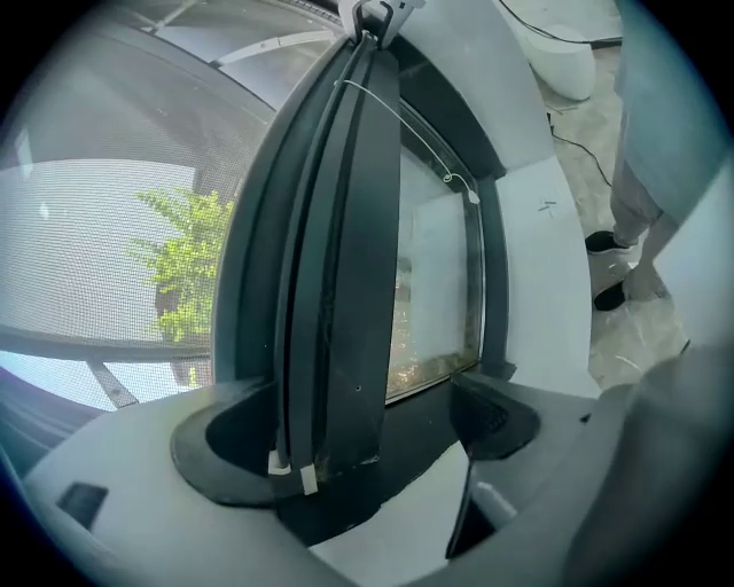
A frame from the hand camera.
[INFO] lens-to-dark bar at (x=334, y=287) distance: 119 mm
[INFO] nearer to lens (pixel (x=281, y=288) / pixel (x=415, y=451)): pixel (x=281, y=288)
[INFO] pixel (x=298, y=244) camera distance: 100 mm
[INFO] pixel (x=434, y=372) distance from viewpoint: 366 mm
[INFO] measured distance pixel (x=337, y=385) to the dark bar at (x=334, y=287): 72 mm
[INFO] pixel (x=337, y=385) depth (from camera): 117 mm
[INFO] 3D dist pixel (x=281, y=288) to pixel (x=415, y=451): 224 mm
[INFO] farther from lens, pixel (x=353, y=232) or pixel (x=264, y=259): pixel (x=353, y=232)
